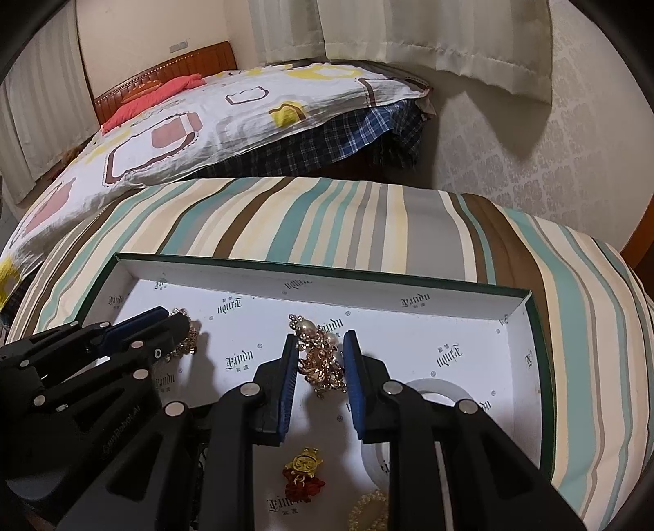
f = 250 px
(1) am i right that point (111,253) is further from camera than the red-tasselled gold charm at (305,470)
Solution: Yes
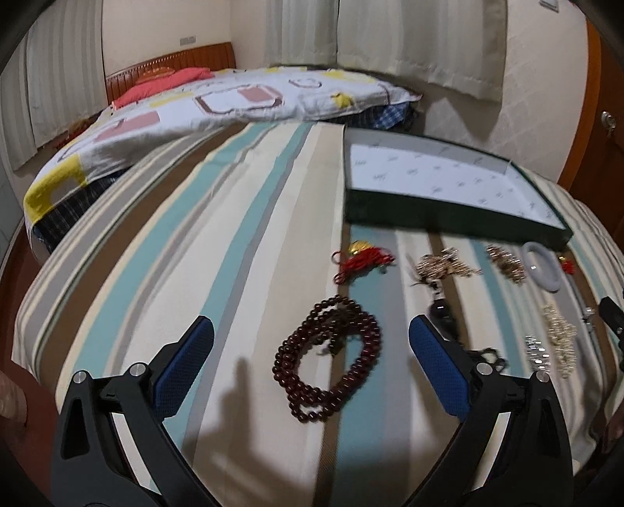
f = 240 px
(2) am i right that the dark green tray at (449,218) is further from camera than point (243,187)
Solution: No
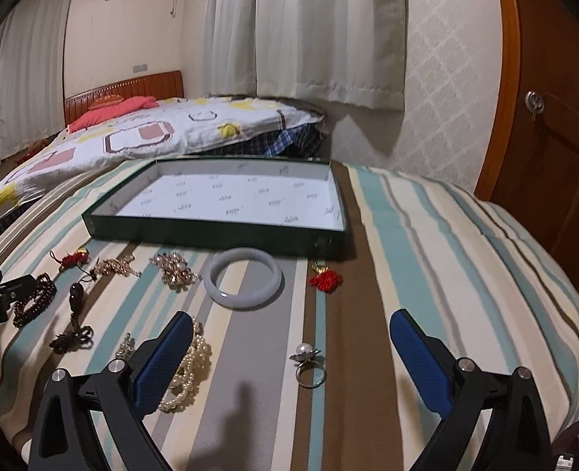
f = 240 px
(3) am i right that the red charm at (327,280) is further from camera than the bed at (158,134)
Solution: No
